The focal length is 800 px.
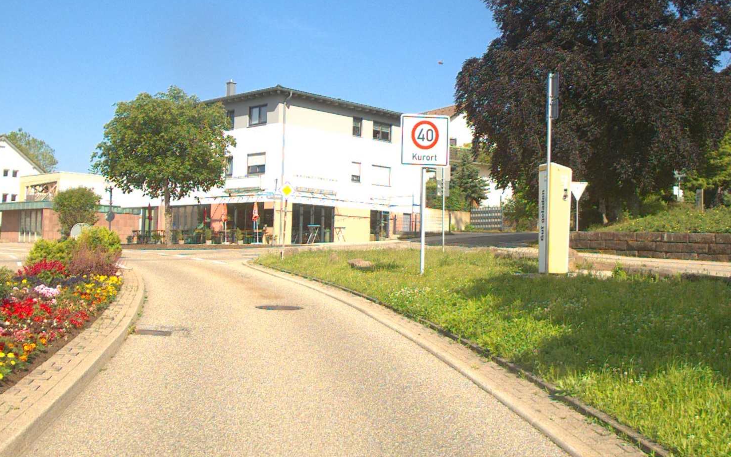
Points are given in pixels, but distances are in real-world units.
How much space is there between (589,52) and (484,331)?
27.0m

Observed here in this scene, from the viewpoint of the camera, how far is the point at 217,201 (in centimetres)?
5184

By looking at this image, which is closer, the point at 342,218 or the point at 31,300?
the point at 31,300

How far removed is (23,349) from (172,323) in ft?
13.9

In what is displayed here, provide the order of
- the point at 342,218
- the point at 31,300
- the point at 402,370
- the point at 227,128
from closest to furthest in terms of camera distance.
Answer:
1. the point at 402,370
2. the point at 31,300
3. the point at 227,128
4. the point at 342,218

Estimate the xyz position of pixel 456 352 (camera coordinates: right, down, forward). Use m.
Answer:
(1.00, 1.29, 8.87)

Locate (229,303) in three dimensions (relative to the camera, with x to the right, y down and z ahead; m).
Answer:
(-2.36, 1.25, 13.96)

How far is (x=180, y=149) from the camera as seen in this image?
145 ft

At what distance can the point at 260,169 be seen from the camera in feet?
168

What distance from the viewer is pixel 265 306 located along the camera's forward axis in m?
13.8

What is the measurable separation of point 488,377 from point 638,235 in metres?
24.2

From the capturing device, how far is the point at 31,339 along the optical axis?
808 centimetres

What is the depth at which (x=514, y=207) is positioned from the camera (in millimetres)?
57806

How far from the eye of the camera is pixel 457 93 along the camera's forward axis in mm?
40592

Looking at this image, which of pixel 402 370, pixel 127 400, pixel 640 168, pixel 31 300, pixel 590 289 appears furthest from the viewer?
pixel 640 168

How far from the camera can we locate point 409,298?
12.7 meters

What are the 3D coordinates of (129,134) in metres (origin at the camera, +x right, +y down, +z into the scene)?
(-12.17, -4.64, 41.10)

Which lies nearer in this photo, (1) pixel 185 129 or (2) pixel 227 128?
(1) pixel 185 129

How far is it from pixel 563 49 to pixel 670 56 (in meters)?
8.52

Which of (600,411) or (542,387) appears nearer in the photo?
(600,411)

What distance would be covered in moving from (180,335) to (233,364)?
2.34 meters

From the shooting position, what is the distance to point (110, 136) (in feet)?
143

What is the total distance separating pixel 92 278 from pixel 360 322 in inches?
197
